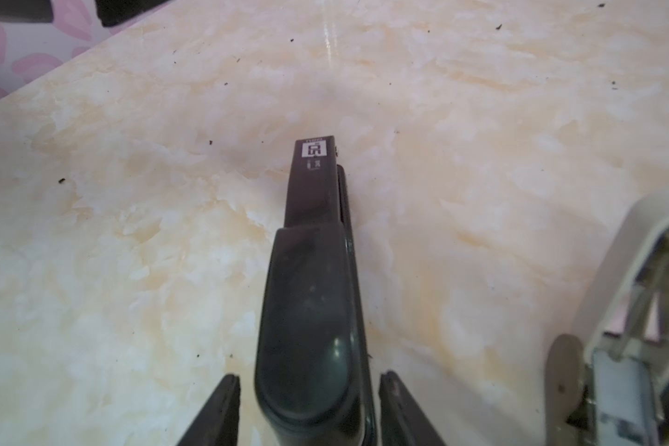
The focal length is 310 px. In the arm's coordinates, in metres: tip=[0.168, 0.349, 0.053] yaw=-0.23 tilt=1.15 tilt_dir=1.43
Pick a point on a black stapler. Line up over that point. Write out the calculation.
Black stapler: at (313, 375)
Going straight down, the gripper lands at: (303, 389)
Error right in the image ≈ 0.007 m
Error up in the image ≈ -0.001 m
Image right, in the arm's axes = (cos(yaw), sin(yaw)) = (cos(-0.23), sin(-0.23)) = (0.974, -0.228)
Image up, in the arm's axes = (-sin(yaw), cos(yaw)) = (0.228, 0.974)
Move = error right × image right + error up × image up = 0.007 × (0.974, -0.228) + (-0.001) × (0.228, 0.974) = (0.007, -0.003) m
New position = tip + move = (0.168, 0.349) + (0.007, -0.003) = (0.175, 0.346) m
Distance to move = √(0.007² + (-0.003)²) = 0.008 m
Already lined up (within 0.02 m)? 0.008 < 0.02, so yes
